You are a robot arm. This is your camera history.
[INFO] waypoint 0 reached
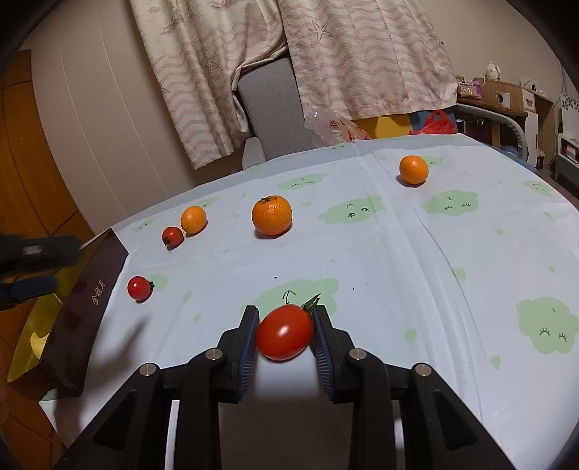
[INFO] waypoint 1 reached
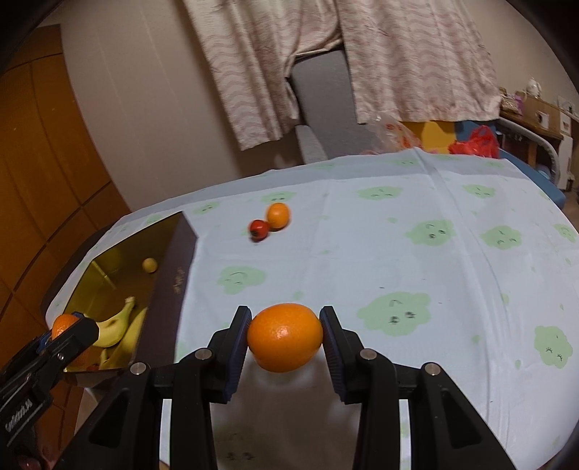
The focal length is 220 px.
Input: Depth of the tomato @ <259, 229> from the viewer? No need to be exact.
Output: 303mm
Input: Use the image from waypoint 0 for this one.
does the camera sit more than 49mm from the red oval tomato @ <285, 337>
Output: Yes
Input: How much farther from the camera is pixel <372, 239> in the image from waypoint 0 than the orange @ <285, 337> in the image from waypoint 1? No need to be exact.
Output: 75mm
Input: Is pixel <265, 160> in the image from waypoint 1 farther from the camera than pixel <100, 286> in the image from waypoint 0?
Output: Yes
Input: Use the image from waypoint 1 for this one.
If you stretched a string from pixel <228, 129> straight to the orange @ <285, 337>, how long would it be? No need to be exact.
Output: 1332mm
